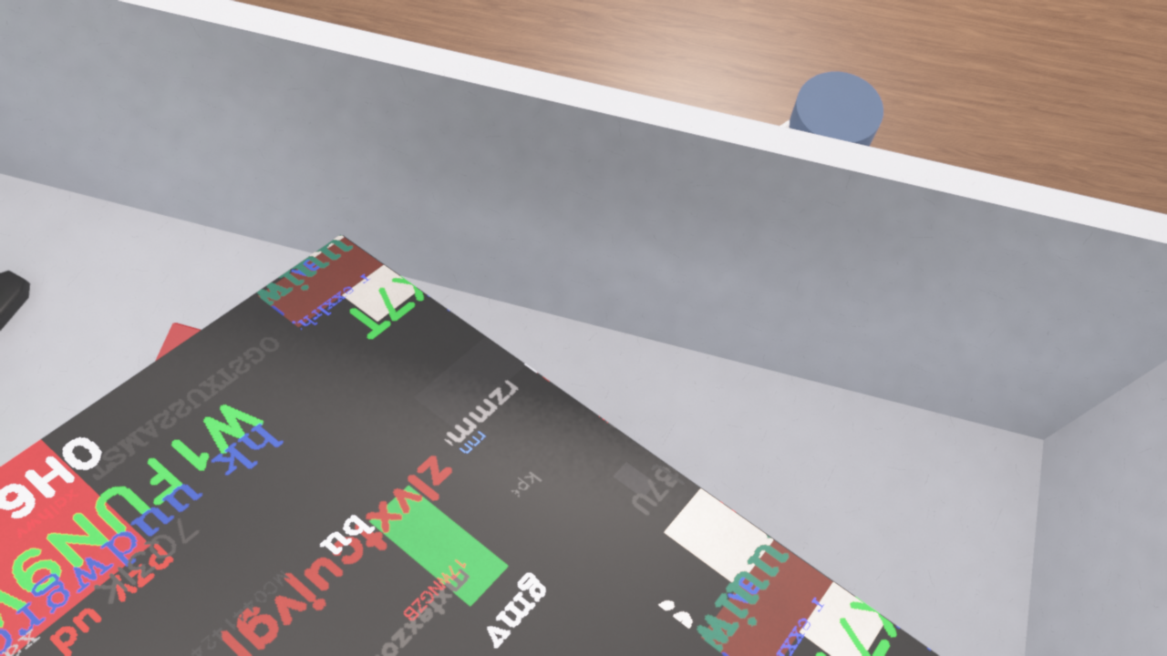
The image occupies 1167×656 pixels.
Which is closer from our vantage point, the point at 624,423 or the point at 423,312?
the point at 423,312

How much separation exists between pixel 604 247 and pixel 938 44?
1.44 metres

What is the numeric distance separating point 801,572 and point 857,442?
0.17 metres

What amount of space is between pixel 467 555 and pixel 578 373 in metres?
0.18

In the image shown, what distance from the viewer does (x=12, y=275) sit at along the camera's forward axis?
17.86 inches

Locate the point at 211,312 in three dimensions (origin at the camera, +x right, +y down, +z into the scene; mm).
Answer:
(-177, -8, 455)

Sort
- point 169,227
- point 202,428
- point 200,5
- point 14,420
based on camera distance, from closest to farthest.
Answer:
point 202,428, point 200,5, point 14,420, point 169,227

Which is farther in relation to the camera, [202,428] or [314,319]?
[314,319]

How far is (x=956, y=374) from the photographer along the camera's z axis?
39.7cm

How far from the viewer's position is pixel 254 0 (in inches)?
64.65

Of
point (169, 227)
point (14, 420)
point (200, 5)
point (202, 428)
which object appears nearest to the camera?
point (202, 428)

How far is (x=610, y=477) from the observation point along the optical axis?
0.29 meters

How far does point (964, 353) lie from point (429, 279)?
0.24 meters

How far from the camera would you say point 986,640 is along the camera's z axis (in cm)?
39.8

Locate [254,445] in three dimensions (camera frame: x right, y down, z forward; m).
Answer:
(-0.098, 0.035, 0.285)

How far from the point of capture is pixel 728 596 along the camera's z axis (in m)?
0.27

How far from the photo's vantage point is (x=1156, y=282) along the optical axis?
0.30m

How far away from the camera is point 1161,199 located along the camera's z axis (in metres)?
1.50

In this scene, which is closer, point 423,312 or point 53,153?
point 423,312

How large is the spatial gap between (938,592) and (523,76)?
276 mm

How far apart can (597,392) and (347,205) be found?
0.455 feet

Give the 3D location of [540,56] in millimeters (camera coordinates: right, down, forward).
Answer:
(-72, -453, 1598)

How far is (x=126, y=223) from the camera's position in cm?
47.4
